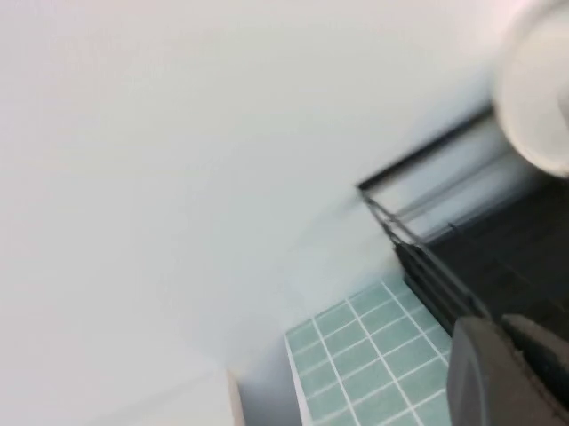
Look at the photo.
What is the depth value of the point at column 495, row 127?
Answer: I'd say 24.1 inches.
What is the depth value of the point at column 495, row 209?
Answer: I'd say 24.6 inches.
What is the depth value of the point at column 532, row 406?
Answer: I'd say 3.1 inches.
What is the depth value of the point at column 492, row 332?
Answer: I'd say 4.1 inches.
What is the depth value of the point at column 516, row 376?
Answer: I'd say 3.4 inches.
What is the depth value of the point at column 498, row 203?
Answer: I'd say 24.9 inches.
